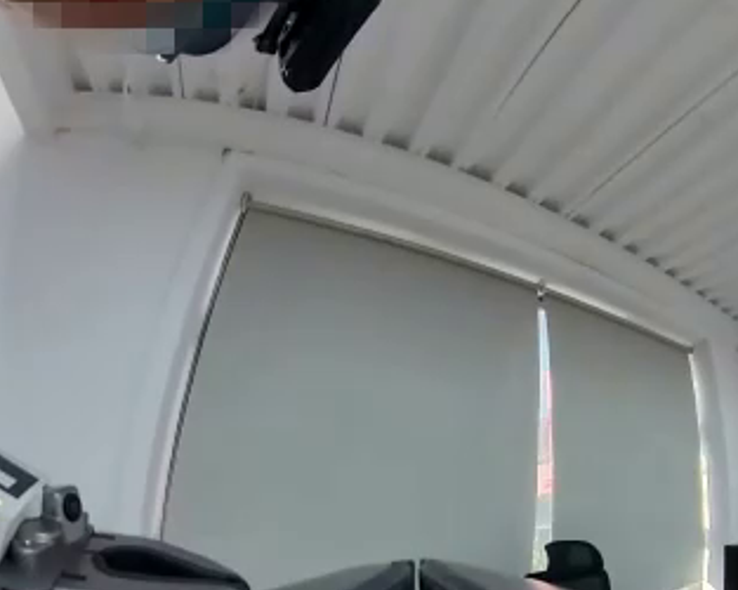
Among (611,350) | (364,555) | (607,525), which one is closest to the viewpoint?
(364,555)

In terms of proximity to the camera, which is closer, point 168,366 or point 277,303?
point 168,366

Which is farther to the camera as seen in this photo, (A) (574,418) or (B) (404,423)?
(A) (574,418)

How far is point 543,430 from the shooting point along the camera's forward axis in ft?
5.693

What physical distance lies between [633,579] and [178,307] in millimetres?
2917

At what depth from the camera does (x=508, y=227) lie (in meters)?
2.051

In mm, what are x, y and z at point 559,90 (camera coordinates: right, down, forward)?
(842, -998, 1507)

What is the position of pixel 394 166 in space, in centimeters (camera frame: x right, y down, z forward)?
(12.7, -68.2, 192.2)

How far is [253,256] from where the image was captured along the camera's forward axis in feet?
5.927

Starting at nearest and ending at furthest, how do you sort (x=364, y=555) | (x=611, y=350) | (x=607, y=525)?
(x=364, y=555)
(x=607, y=525)
(x=611, y=350)

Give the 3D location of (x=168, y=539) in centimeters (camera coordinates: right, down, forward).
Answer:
(-83.0, 90.0, 111.8)

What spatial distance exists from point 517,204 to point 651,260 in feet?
4.081

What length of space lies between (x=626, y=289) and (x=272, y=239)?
2.313 meters

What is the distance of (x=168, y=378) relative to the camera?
125.1 cm

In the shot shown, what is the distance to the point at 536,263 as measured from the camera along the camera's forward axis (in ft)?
6.831

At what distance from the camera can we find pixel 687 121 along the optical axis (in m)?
1.384

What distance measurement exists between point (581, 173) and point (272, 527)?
2.369 metres

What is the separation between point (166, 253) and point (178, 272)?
0.370ft

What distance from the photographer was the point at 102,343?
1250 mm

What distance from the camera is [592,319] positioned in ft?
7.340

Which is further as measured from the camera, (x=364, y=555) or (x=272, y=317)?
(x=272, y=317)

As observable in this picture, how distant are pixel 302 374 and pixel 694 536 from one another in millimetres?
3077

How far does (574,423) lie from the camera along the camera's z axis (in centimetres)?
180.4
